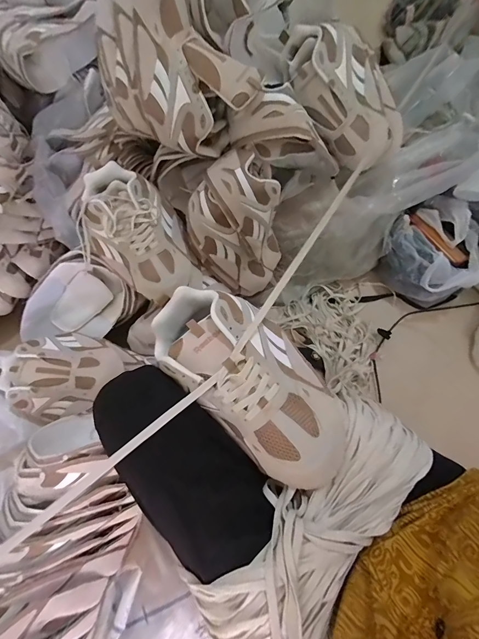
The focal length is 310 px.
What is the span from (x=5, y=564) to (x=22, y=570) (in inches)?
1.02

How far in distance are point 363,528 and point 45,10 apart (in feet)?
3.560

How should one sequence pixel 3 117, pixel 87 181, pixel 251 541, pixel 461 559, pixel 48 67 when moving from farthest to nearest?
pixel 48 67
pixel 3 117
pixel 87 181
pixel 251 541
pixel 461 559

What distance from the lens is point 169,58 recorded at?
0.468 meters

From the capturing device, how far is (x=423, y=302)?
78.7 centimetres

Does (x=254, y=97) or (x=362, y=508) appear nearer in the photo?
(x=362, y=508)

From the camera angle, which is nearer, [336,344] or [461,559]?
[461,559]

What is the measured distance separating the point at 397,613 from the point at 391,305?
62.9 cm

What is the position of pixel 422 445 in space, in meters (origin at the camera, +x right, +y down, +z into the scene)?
(0.213, 0.147, 0.361)

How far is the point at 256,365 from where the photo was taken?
344 mm

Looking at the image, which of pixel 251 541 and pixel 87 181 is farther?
pixel 87 181

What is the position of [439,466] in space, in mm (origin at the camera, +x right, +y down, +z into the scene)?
(239, 176, 370)

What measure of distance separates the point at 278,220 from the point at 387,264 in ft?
0.942

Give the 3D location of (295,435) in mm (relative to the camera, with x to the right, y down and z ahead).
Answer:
(57, 118, 314)

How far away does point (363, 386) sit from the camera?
2.332ft

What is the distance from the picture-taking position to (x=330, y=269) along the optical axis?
73.2 cm

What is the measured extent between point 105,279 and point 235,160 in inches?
15.73

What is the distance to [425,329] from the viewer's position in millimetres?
780

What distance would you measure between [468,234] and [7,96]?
1.178 meters

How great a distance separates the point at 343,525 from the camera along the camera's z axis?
29.5 cm

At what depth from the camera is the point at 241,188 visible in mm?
535

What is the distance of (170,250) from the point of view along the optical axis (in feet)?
1.915

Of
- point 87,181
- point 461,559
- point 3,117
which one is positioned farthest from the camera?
point 3,117
